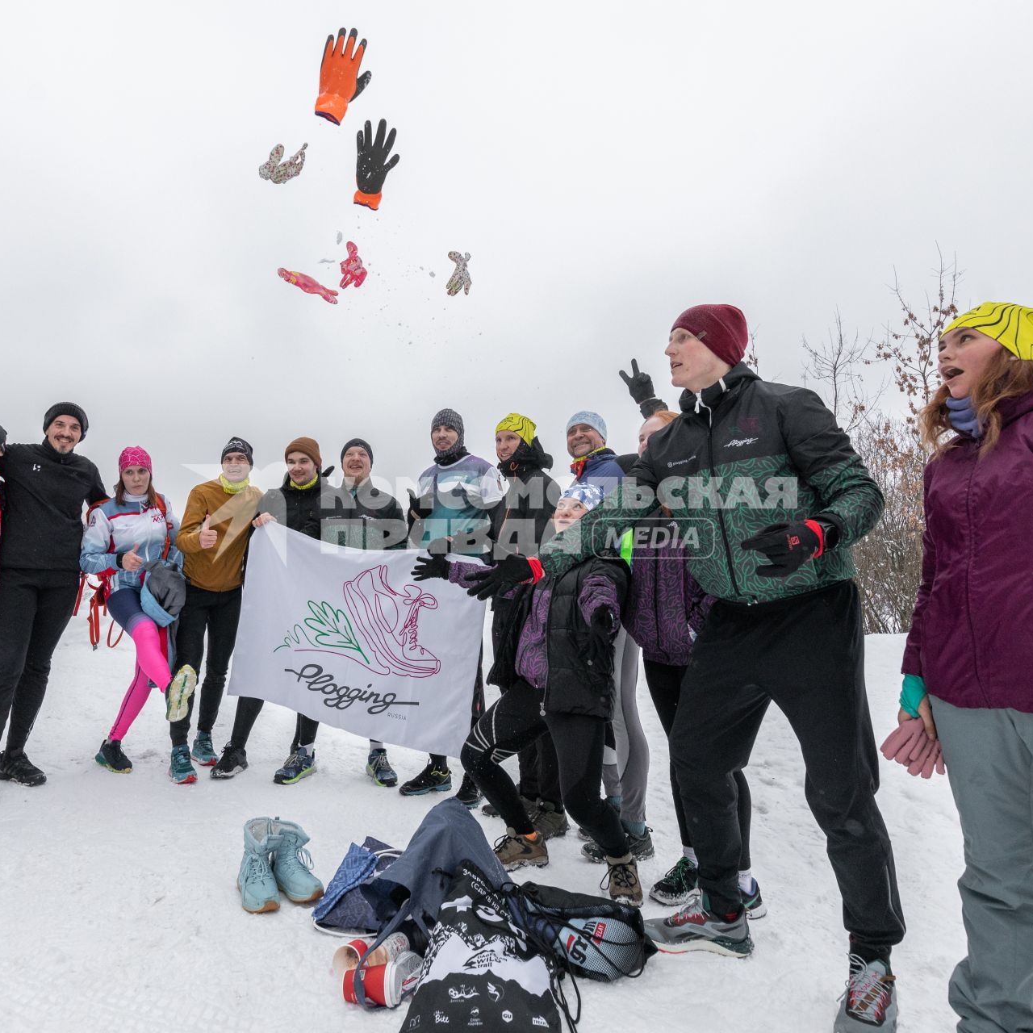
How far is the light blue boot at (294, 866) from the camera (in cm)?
285.9
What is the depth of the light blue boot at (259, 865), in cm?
279.1
